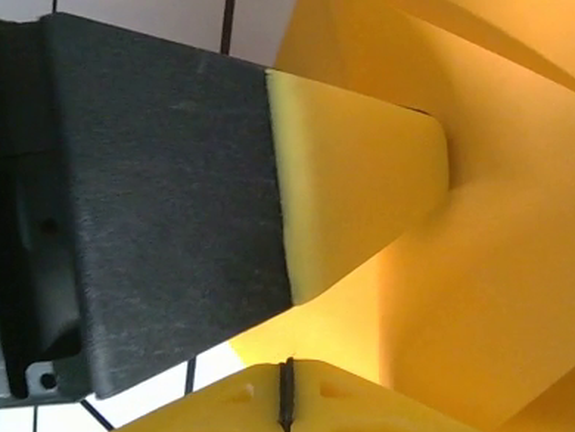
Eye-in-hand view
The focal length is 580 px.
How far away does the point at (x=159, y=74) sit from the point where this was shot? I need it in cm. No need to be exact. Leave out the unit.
8

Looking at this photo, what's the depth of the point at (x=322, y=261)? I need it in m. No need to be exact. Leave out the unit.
0.09

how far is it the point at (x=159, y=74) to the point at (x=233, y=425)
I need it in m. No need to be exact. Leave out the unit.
0.05

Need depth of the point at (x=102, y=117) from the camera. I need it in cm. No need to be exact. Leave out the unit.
8

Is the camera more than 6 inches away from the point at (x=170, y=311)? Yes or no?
No

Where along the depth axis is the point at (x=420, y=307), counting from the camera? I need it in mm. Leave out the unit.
118

